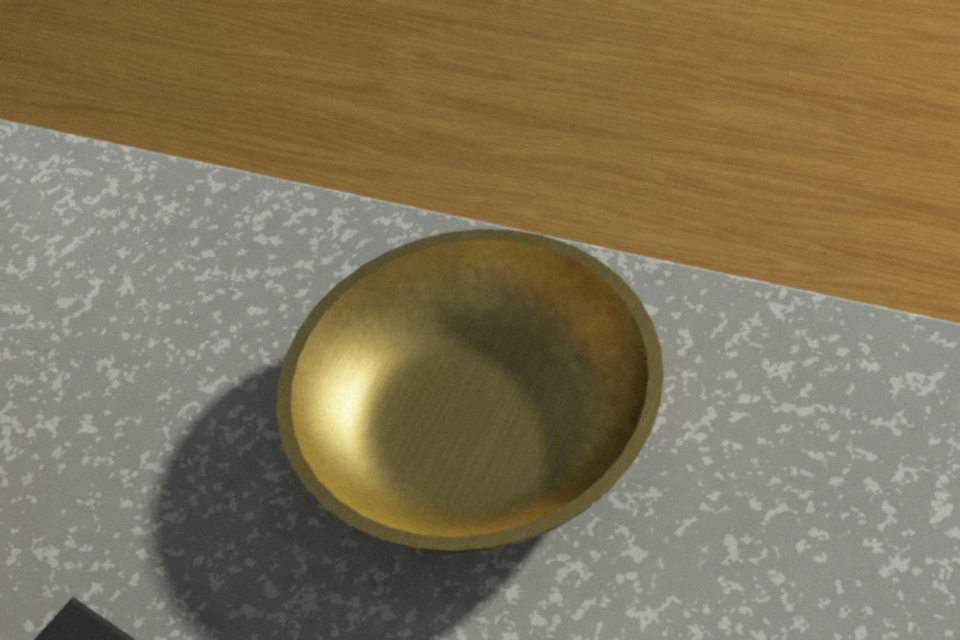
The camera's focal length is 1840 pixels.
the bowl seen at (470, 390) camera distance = 15.3 inches.
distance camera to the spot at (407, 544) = 13.8 inches.
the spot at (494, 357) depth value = 15.5 inches.
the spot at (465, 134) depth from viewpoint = 61.0 inches.
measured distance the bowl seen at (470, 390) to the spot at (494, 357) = 0.4 inches.
